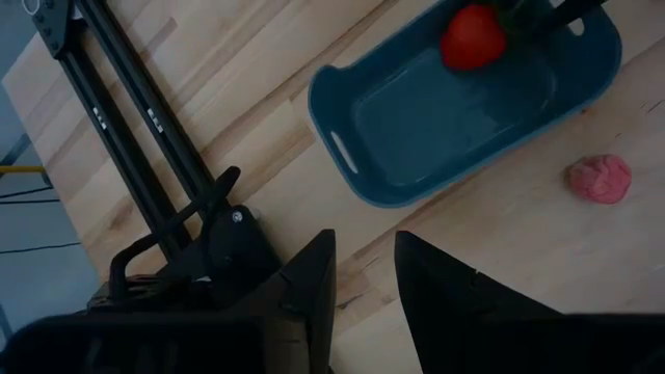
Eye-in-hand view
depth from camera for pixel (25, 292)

172.5 centimeters

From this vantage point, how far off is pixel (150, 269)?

33.0 centimeters

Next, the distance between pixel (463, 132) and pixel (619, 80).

9.7 centimeters

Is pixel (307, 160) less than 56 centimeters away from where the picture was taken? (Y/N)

Y

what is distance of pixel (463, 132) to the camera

23.7 centimeters

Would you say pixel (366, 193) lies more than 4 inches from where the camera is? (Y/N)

Y

